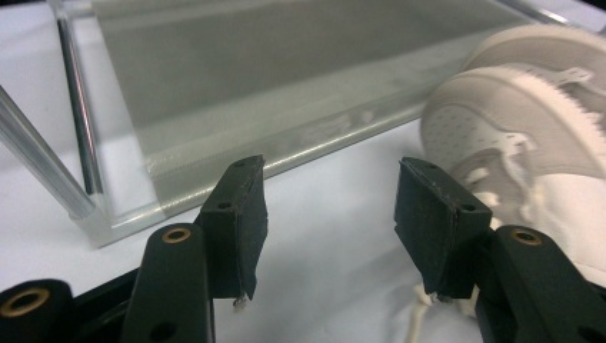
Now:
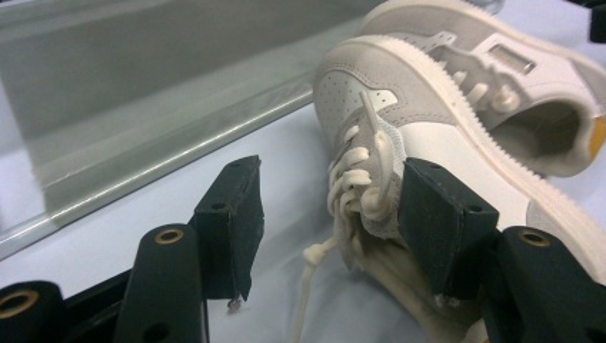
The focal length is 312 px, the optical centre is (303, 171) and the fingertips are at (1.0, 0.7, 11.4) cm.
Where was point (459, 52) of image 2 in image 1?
[595, 91]
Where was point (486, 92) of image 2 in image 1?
out of view
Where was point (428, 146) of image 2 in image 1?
[573, 201]
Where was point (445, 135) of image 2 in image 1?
[592, 189]
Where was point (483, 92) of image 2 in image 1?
out of view
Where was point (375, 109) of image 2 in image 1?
[507, 153]
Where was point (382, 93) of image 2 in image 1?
[515, 136]
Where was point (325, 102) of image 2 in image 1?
[437, 133]
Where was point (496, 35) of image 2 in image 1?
out of view
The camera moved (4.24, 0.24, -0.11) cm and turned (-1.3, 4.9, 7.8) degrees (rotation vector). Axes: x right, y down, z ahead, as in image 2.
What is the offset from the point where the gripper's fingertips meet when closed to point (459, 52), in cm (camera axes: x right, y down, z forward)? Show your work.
Same point in image 1: (595, 91)
Lens distortion: small
Without the rotation = (595, 91) rotated by (1.3, -4.9, -7.8) degrees = (538, 54)
Parallax in x = 538 − 459 = 79 px
Pixels from centre = 538 − 303 = 235 px
Depth = (focal length × move right − pixels from centre × move ahead) ÷ parallax = (312 × 4.24 − 235 × (-0.11)) ÷ 79 = (1322.88 − (-25.85)) ÷ 79 = 1348.73 ÷ 79 = 17.1 cm
Right of the camera ≈ 8.7 cm
Down from the camera ≈ -6.6 cm
From the fingertips = (right, down, depth) − fingertips = (8.7, -6.6, 17.1) − (1.0, 0.7, 11.4) = (7.7, -7.3, 5.7) cm
Would closing now pinch that exact spot? no
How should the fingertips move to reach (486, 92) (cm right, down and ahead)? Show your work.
Same point in image 1: out of view, so can't triangulate
Depth ≈ 17.0 cm
Right of the camera ≈ 10.1 cm
Down from the camera ≈ -4.4 cm
From the fingertips = (right, down, depth) − fingertips = (10.1, -4.4, 17.0) − (1.0, 0.7, 11.4) = (9.1, -5.1, 5.6) cm
Would closing now pinch that exact spot? no
